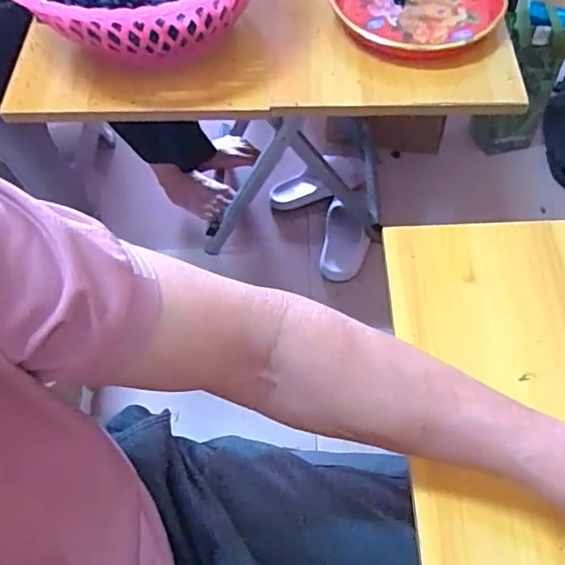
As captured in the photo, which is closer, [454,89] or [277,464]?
[277,464]

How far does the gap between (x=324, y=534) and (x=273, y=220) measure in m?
0.82

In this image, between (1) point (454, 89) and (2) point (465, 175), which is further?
(2) point (465, 175)

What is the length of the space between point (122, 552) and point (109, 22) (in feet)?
1.62

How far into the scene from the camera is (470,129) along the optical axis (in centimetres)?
122.9

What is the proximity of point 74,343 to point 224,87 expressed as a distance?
1.565 ft

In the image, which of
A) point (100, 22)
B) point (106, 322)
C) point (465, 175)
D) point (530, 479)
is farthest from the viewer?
point (465, 175)

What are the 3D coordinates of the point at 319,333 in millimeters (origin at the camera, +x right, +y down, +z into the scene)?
(24, 31, 330)

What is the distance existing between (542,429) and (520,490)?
0.292 ft

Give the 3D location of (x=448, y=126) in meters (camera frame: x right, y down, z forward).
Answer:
(0.384, -0.355, 1.238)

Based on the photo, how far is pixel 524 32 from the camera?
1.04 m

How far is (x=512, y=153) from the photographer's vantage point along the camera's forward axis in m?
1.24

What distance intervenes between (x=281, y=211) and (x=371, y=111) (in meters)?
0.57

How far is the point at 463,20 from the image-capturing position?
2.280 feet

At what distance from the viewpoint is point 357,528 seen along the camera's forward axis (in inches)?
18.41

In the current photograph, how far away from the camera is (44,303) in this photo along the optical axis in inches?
9.75

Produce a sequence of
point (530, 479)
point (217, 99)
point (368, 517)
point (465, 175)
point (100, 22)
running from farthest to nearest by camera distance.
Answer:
point (465, 175) > point (217, 99) > point (100, 22) > point (368, 517) > point (530, 479)

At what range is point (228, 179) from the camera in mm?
1182

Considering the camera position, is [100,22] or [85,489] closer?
[85,489]

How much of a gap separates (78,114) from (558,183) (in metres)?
1.02

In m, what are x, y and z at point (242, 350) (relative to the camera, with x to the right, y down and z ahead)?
(-0.021, 0.040, 0.324)

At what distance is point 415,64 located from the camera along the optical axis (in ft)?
2.19

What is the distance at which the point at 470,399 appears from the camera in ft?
1.08
